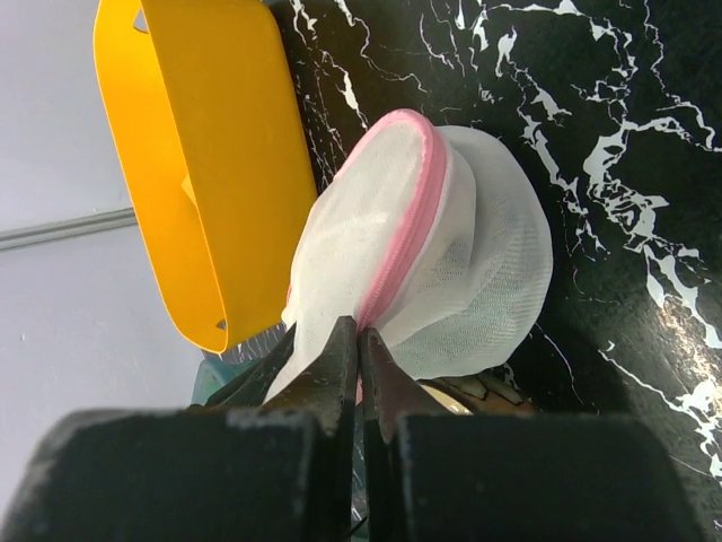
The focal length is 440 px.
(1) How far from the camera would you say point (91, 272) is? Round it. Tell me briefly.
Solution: Its depth is about 91 centimetres.
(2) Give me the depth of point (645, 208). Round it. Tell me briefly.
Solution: I'd say 20 centimetres.
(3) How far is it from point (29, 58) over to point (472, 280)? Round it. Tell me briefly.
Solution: I'd say 68 centimetres.
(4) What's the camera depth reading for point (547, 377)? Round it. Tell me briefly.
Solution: Close to 27 centimetres.
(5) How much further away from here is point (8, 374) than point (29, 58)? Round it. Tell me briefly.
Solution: Point (8, 374) is farther by 22 centimetres.
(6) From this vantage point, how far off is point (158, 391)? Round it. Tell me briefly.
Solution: I'd say 89 centimetres.
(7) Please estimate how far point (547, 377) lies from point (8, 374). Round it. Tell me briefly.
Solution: roughly 92 centimetres
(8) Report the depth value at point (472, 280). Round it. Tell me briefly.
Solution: Around 19 centimetres.
